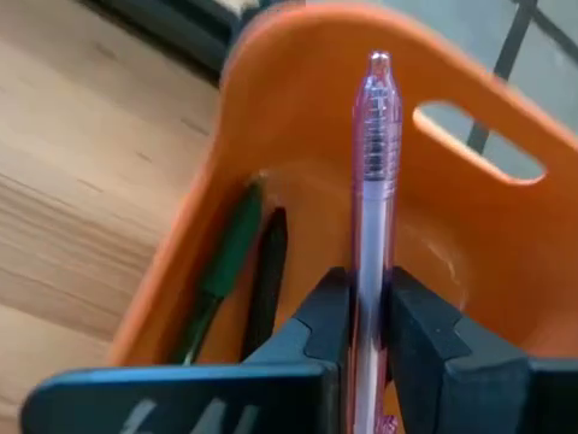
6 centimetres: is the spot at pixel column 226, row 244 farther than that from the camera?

Yes.

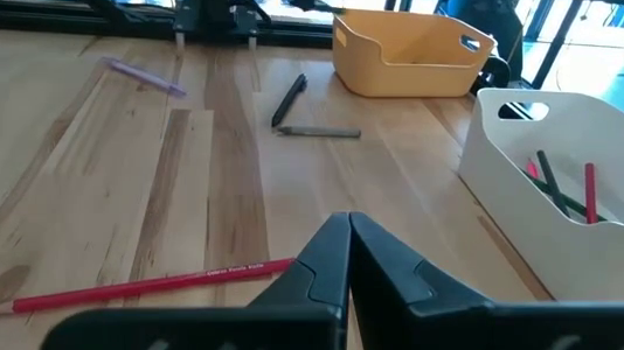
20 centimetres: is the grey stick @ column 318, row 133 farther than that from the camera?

Yes.

